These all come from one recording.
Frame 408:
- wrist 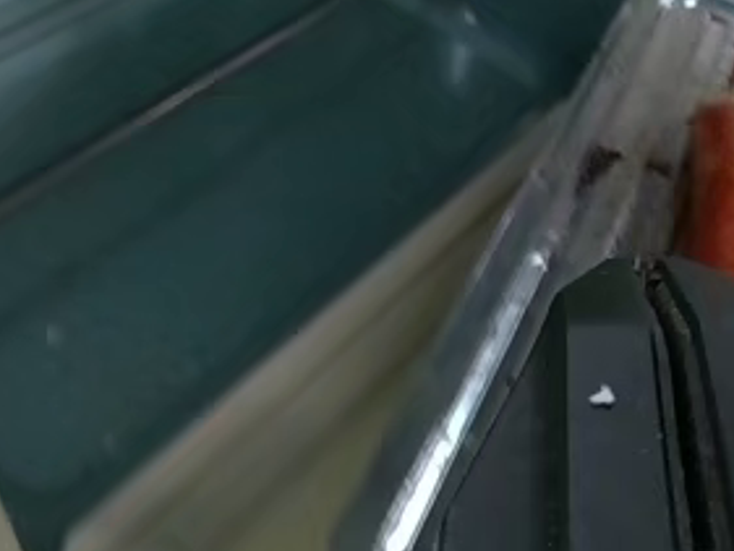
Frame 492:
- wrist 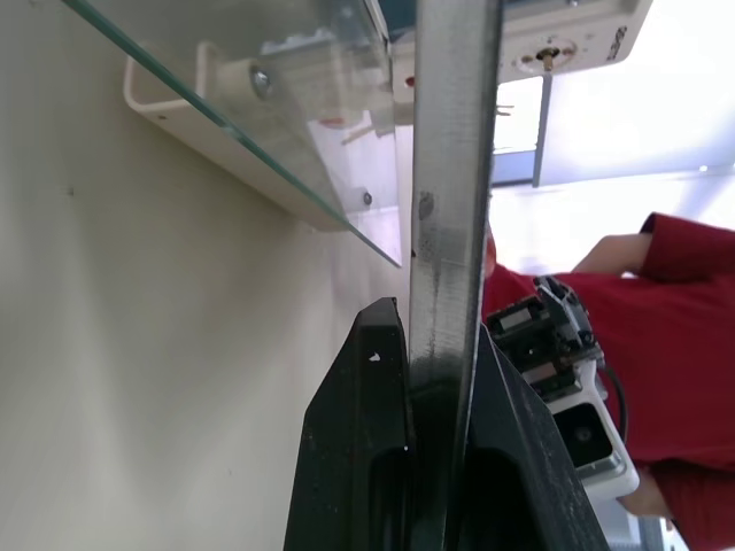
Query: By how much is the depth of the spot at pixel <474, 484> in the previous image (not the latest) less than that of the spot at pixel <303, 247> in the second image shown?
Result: 16.1 cm
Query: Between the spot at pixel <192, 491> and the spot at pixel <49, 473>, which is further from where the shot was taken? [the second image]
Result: the spot at pixel <192, 491>
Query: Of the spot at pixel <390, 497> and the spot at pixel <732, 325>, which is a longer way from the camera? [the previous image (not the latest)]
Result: the spot at pixel <390, 497>
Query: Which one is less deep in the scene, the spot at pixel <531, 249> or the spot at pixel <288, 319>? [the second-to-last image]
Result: the spot at pixel <531, 249>
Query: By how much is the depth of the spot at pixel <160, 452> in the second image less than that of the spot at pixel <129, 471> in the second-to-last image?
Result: 11.7 cm
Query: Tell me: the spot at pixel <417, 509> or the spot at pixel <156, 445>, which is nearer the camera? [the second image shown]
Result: the spot at pixel <417, 509>
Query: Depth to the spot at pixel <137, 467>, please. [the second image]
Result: 12.0 cm
